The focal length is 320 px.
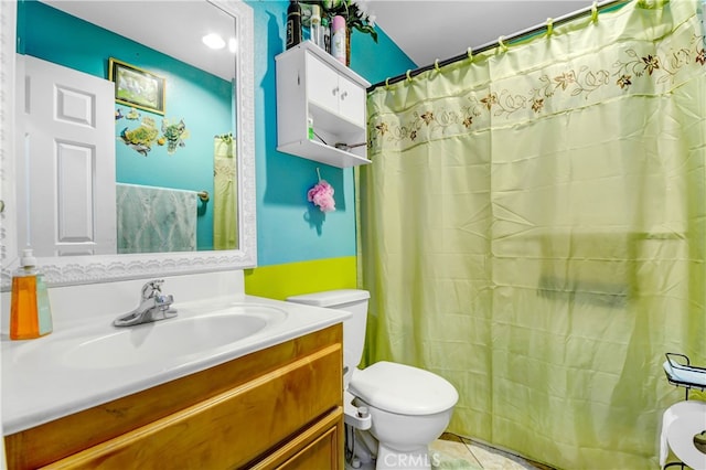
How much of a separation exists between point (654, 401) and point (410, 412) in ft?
3.06

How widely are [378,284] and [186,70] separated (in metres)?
1.30

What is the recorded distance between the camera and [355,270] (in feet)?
6.05

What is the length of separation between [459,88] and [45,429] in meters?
1.78

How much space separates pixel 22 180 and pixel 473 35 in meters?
2.33

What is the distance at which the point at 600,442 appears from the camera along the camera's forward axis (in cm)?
130

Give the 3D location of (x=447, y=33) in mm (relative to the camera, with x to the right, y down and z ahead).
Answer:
(596, -1273, 2031)

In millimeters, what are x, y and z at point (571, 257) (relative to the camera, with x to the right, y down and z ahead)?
(916, 95, 1345)

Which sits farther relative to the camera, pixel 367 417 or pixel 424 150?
pixel 424 150

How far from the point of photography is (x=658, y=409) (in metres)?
1.20

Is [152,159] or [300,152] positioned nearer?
[152,159]

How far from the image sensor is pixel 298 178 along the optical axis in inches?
58.2

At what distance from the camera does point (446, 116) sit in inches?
63.4

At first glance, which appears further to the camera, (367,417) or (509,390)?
(509,390)

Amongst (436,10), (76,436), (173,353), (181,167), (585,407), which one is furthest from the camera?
(436,10)

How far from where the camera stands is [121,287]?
0.92m

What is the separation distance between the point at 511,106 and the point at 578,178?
0.43 metres

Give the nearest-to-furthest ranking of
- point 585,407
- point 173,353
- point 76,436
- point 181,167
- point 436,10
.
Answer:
point 76,436
point 173,353
point 181,167
point 585,407
point 436,10

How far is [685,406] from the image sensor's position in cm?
104

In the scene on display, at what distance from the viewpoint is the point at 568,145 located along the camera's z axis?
4.38ft

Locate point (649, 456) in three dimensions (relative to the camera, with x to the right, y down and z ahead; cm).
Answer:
(113, 84, 123)

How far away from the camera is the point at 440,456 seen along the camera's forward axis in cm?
149

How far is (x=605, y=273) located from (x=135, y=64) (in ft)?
5.97
